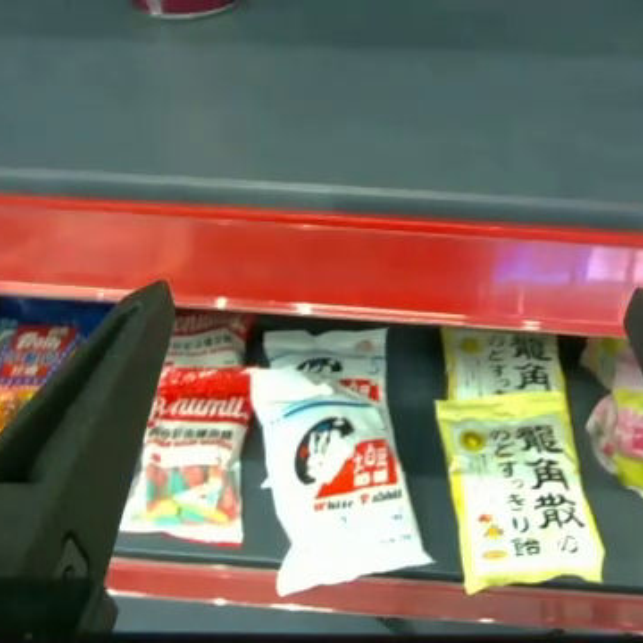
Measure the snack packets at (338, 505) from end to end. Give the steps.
Real size ≈ 18.4 cm
Endpoints: (309, 379), (355, 579)
Apparent size = √((355 − 309)² + (579 − 379)²) = 205 px
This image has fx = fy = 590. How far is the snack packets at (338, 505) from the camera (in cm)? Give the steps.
Depth = focal length × real size ÷ apparent size = 590 × 18.4 ÷ 205 = 53.0 cm
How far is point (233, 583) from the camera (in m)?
0.53
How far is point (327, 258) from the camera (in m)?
0.22
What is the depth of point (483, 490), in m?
0.56
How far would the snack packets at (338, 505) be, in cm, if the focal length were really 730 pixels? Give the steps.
Depth = focal length × real size ÷ apparent size = 730 × 18.4 ÷ 205 = 65.5 cm
